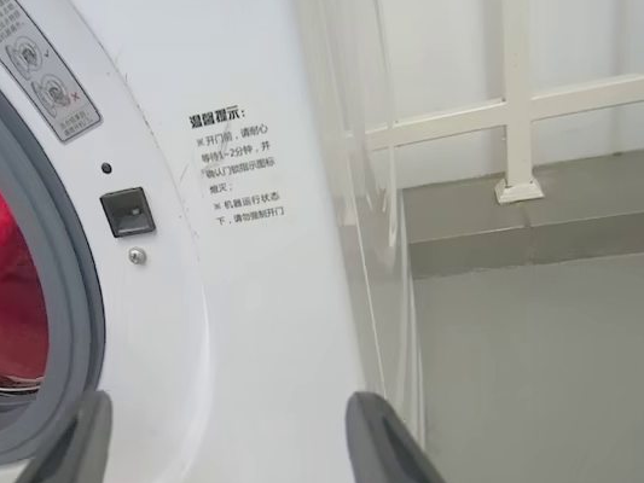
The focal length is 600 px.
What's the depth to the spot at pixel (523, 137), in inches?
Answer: approx. 37.0 in
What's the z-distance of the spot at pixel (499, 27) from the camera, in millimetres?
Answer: approx. 915 mm
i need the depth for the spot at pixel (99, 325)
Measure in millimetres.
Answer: approx. 290 mm
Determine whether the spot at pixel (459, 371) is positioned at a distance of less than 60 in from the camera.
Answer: yes
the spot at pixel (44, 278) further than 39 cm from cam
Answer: no
